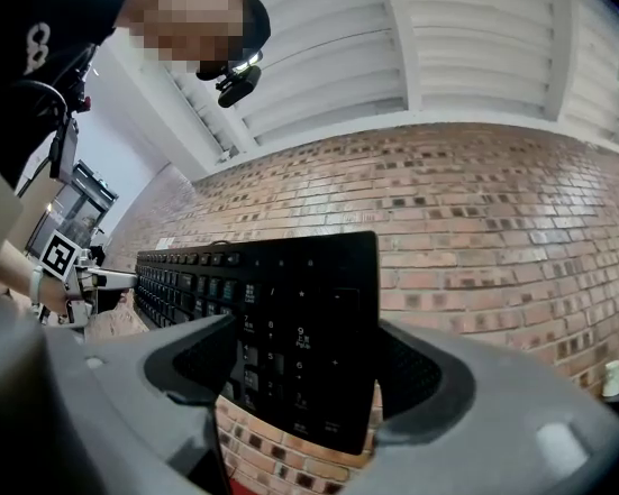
Need to know how much deeper the spot at (x=294, y=136) is than the spot at (x=328, y=199). [millimeters] Answer in JSON.
=> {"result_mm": 565}
Need to know how much deeper the spot at (x=191, y=314) is than the spot at (x=401, y=327). [millimeters] Answer in JSON.
=> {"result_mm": 34}
Need to know how much deeper the spot at (x=255, y=170) is than the spot at (x=384, y=327). [millimeters] Answer in JSON.
=> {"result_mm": 1082}
Please tell me the depth of the spot at (x=253, y=382) as seen from the camera. [millimeters] Answer in JSON.
=> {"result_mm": 98}
What is the distance between the spot at (x=191, y=314) and the spot at (x=294, y=136), measured point to point? [millimeters] Answer in JSON.
=> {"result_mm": 1561}
Work out how far the spot at (x=401, y=327) is from the spot at (x=384, y=327). [millimeters] Answer in JSON.
=> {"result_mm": 10}
